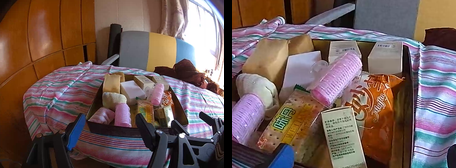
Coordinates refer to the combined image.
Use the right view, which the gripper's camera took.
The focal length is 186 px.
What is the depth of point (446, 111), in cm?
27.3
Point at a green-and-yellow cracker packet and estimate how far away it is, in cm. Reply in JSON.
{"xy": [293, 125], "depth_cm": 18.0}
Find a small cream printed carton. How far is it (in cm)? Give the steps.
Location: (344, 140)
Edges: (327, 147), (360, 139)
Apparent span = √((360 - 327)² + (147 - 139)²) = 34 px
True span ≈ 3.0 cm
Distance from the camera = focal length · true span / apparent span = 186 · 3.0 / 34 = 16.4 cm
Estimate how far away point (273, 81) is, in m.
0.255
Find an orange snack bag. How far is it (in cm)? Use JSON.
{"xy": [380, 116], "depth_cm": 20.1}
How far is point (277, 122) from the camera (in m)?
0.180
